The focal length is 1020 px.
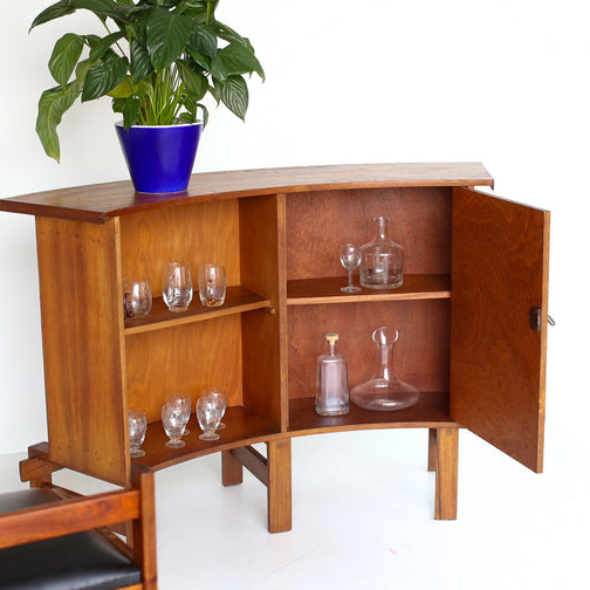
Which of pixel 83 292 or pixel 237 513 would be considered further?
pixel 237 513

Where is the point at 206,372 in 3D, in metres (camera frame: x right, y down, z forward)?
(-0.31, 0.27, 3.56)

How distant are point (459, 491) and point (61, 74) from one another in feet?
6.73

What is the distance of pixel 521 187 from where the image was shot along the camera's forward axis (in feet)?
14.7

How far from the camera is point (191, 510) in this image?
3600 millimetres

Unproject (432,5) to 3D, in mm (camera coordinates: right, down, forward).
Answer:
(584, -1229, 4300)

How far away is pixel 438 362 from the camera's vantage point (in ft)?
12.2

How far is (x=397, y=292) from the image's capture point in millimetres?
3324

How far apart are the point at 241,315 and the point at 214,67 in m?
0.98

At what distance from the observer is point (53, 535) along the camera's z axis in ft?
6.29

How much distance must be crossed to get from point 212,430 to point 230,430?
0.21 ft

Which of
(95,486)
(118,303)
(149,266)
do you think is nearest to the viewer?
(118,303)

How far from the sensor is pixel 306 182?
10.5 feet

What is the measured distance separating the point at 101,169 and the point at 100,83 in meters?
1.37

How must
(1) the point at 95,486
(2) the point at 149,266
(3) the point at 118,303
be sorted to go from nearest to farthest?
(3) the point at 118,303, (2) the point at 149,266, (1) the point at 95,486

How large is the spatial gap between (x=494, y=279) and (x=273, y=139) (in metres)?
1.57

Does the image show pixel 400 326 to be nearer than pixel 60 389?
No

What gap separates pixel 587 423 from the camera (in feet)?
14.9

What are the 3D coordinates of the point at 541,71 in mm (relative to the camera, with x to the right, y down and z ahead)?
(1068, -967, 4406)

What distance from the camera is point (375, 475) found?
12.8ft

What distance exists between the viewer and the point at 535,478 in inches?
153

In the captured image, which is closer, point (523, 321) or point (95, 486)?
point (523, 321)

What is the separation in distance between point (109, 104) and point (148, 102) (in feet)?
3.87
